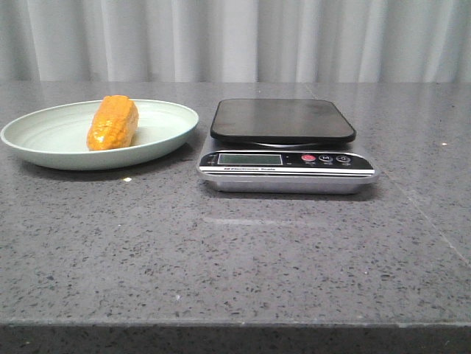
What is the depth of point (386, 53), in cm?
81.2
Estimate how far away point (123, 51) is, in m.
0.75
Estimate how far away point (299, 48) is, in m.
0.75
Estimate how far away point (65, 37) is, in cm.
75.4
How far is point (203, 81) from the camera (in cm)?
82.0
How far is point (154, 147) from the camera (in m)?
0.33
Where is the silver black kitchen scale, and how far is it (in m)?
(280, 146), 0.331 m
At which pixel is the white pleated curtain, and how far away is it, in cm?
(41, 40), 73.5 cm
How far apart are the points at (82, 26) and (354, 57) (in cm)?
60.3
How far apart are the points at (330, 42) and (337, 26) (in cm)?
3.9
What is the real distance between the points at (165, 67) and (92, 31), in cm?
18.0
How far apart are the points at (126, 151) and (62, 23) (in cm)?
58.5
